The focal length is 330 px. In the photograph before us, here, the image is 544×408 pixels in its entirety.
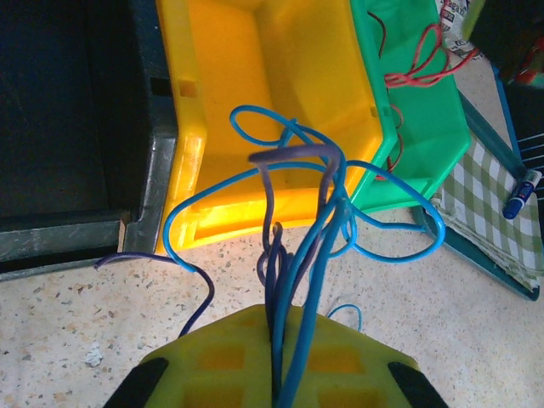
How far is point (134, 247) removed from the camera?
138 mm

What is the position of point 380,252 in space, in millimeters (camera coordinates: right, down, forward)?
(96, 44, 292)

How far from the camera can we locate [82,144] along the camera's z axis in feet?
0.540

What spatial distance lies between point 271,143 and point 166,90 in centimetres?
11.1

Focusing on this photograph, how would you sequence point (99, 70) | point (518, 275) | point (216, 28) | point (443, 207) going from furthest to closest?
point (518, 275) → point (443, 207) → point (216, 28) → point (99, 70)

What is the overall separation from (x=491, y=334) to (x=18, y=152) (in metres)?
0.477

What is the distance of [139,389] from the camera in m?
0.055

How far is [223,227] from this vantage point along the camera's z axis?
0.543 feet

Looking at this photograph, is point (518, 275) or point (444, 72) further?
point (518, 275)

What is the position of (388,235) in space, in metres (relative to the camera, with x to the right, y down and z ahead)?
(0.108, 0.029, 0.305)

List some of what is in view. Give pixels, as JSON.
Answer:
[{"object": "yellow bin", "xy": [254, 101]}]

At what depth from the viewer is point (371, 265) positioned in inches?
11.11

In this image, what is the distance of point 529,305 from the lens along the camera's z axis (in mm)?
468

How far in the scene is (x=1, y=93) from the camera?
14.9cm

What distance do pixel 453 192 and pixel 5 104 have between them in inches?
15.90

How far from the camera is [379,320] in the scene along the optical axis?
27.5 centimetres

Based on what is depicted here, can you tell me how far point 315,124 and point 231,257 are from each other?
0.101 metres

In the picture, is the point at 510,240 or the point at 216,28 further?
the point at 510,240
